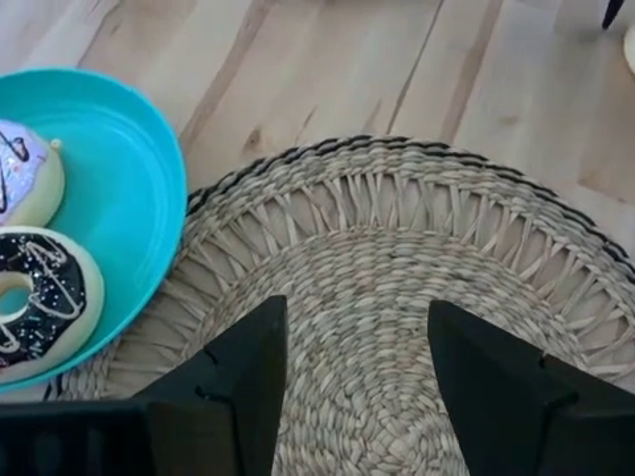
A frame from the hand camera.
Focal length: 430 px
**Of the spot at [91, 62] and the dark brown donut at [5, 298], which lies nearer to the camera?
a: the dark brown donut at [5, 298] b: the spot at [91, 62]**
a

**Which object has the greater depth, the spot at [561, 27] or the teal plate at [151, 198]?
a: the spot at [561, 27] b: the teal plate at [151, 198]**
a

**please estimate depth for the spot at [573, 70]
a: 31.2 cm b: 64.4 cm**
a

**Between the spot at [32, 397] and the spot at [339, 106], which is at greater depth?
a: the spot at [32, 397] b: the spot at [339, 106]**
b

